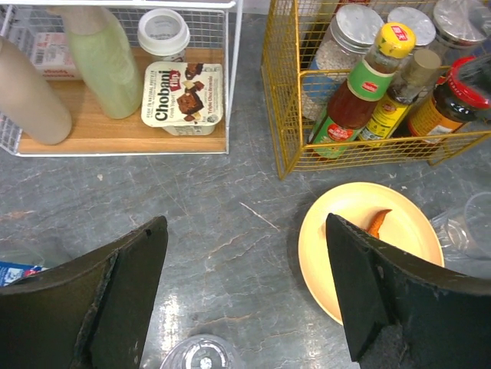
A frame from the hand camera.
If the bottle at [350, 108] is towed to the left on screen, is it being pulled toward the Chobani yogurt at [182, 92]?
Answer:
yes
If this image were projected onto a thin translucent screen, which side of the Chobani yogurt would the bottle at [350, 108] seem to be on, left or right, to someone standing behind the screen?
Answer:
left
